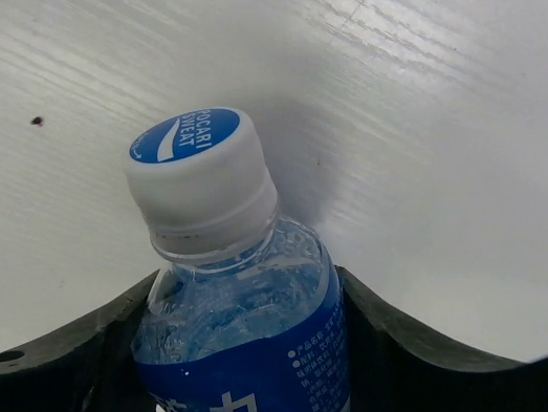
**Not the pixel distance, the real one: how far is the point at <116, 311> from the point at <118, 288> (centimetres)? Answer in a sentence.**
The distance from the point at <116, 311> to the point at <118, 288> is 8.3 centimetres.

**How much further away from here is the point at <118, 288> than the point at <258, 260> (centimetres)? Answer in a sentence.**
Along the optical axis, the point at <118, 288> is offset behind the point at <258, 260> by 7.4 centimetres.

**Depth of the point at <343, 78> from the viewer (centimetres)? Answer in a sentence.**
The point at <343, 78> has a depth from the camera of 13.5 centimetres.

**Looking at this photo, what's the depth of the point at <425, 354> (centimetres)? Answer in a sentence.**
The z-distance from the camera to the point at <425, 354> is 6.9 centimetres.

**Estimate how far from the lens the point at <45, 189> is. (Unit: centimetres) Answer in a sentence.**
Relative to the camera, the point at <45, 189> sits at a depth of 15.1 centimetres.

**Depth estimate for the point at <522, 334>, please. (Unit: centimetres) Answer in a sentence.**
The point at <522, 334> has a depth from the camera of 20.2 centimetres.

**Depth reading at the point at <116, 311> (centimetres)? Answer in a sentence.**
The point at <116, 311> lies at roughly 9.9 centimetres from the camera.

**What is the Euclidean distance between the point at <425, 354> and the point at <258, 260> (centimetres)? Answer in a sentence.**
The distance of the point at <425, 354> from the point at <258, 260> is about 4.6 centimetres.

